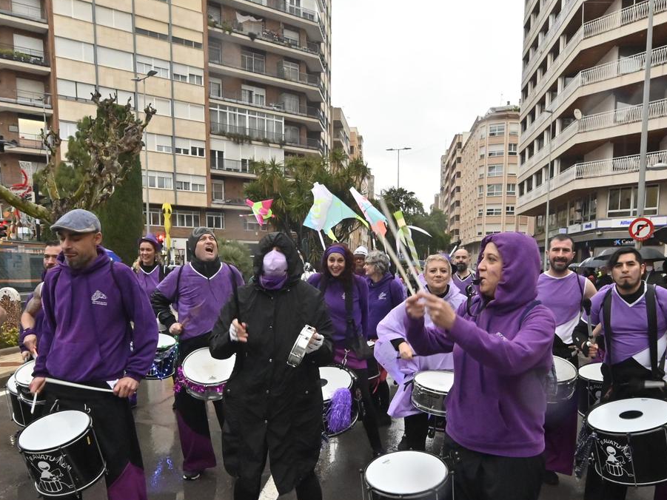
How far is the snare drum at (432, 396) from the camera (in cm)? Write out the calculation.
Edges: (432, 370), (432, 415)
Physical size ~ 32.3 cm
Apparent size = 415 - 370 = 45 px
Focal length ~ 640 px
Depth = focal length * physical size / apparent size = 640 * 32.3 / 45 = 459.4 cm
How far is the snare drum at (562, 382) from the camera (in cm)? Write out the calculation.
Edges: (562, 357), (556, 403)
Physical size ~ 35.9 cm
Apparent size = sqrt((562 - 556)**2 + (403 - 357)**2) = 46 px
Depth = focal length * physical size / apparent size = 640 * 35.9 / 46 = 499.5 cm
